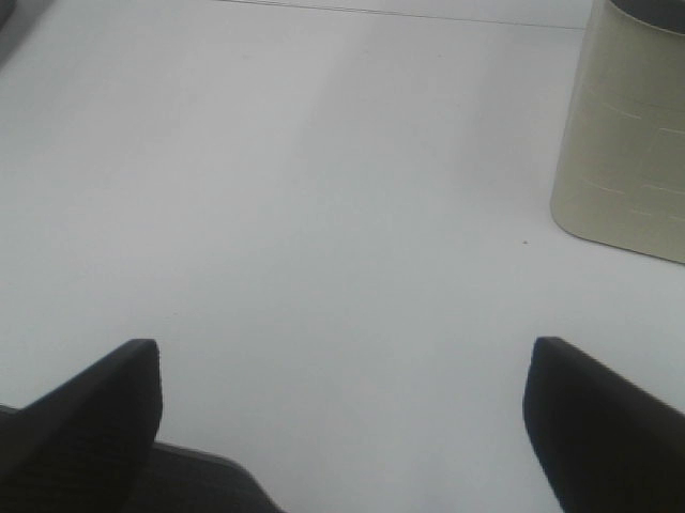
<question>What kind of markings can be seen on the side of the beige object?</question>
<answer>It has a few faint, thin, light-coloured lines across its side.</answer>
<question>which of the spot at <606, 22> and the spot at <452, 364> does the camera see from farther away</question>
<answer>The spot at <452, 364></answer>
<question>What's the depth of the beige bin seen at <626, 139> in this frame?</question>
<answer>About 362 mm</answer>
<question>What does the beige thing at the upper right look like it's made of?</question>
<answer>It looks like it's made of plastic.</answer>
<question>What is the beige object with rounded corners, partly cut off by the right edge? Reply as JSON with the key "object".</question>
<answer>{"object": "bin"}</answer>
